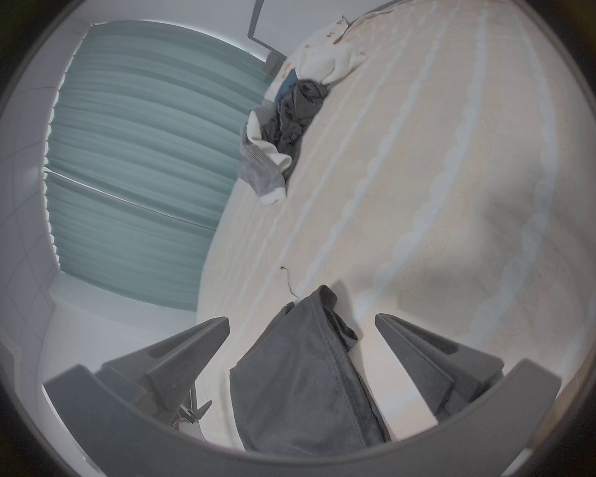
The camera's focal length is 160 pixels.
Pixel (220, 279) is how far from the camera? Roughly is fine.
~24 in
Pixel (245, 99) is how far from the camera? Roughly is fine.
~43 in
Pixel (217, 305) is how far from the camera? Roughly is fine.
~22 in
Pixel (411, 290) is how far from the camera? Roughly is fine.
~4 in
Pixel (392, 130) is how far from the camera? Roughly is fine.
~6 in
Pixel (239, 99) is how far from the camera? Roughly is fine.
~43 in
